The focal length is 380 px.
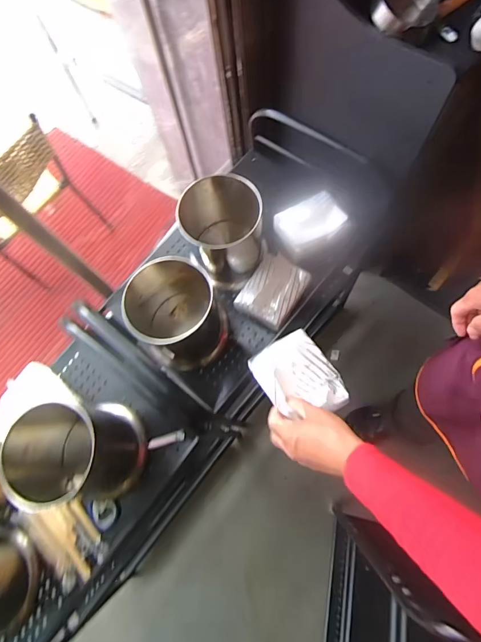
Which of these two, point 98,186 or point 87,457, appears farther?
point 98,186

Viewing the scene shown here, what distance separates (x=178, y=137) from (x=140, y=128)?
1.592ft

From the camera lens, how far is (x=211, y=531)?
1171mm

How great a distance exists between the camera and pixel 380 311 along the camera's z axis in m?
1.260

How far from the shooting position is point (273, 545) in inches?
44.70

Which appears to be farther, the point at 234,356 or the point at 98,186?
the point at 98,186

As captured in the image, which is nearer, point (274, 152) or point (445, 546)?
point (445, 546)

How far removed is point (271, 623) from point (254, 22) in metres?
1.336

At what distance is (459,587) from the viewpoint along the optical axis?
1.041ft

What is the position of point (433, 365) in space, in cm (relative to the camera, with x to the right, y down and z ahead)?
(33.8, 7.4, 70.4)

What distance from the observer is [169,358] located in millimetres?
684

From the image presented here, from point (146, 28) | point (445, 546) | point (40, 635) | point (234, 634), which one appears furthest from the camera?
point (234, 634)

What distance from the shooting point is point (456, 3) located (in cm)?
59.9

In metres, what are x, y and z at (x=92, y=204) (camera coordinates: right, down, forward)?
(-0.590, -0.466, 1.436)

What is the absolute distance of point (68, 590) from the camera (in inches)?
24.19

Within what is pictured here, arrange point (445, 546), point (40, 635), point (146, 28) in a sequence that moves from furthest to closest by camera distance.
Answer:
point (146, 28)
point (40, 635)
point (445, 546)

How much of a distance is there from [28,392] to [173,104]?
73.3 cm

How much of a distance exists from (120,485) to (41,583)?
7.73 inches

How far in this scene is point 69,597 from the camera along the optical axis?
0.606 meters

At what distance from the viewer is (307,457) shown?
456mm

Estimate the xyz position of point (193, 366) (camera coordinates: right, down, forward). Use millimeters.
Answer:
(-85, 77, 684)

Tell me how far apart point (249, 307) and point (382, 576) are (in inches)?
16.40

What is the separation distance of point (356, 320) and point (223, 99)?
78.2cm
